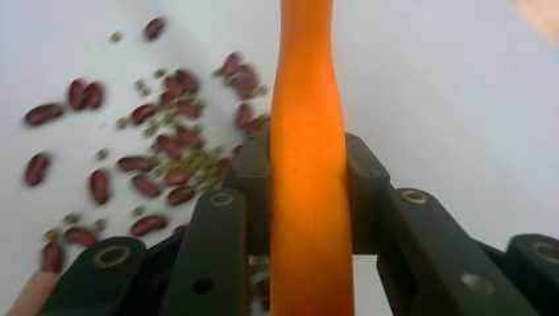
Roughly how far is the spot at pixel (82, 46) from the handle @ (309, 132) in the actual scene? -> 15.0 cm
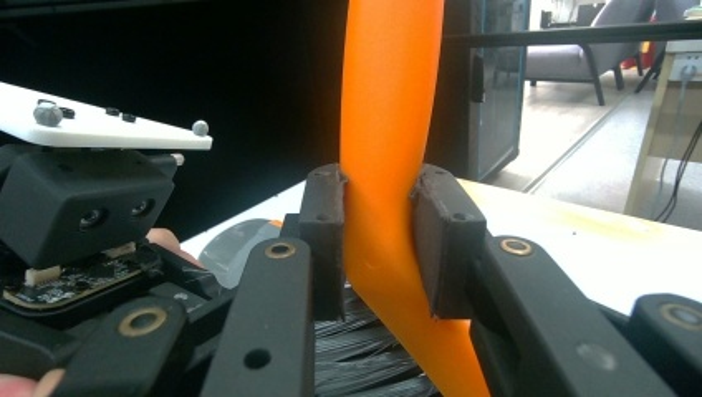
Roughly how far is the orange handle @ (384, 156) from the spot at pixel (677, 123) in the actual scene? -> 154.9 cm
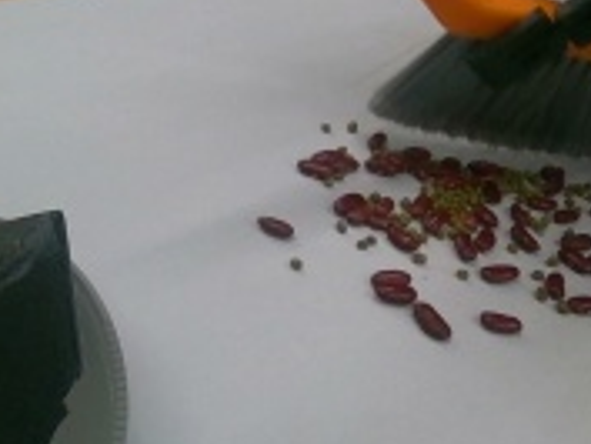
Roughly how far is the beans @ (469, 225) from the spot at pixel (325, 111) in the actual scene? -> 10.4 cm
